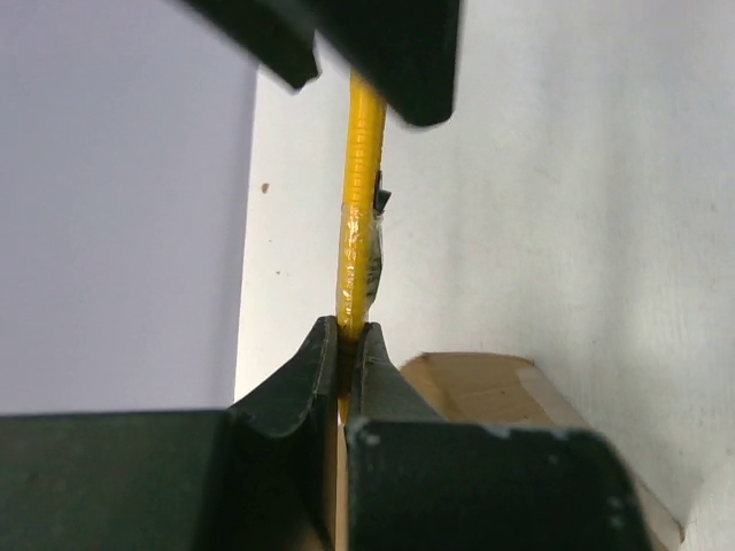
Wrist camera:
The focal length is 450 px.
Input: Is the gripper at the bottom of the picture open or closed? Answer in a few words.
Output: Closed on a thin object
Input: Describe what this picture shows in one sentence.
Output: Dark gripper fingers hold a thin yellow object upright above a white surface with a brown cardboard box on it, while other dark pointed parts reach in at the top.
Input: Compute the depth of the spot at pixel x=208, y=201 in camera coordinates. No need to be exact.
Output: The spot at pixel x=208, y=201 is at a depth of 61 cm.
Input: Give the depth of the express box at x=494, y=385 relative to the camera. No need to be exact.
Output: The photo places the express box at x=494, y=385 at a depth of 25 cm.
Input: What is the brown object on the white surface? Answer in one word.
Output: Box
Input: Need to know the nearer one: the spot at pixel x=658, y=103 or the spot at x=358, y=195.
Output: Out of the spot at pixel x=658, y=103 and the spot at x=358, y=195, closest to the camera is the spot at x=358, y=195.
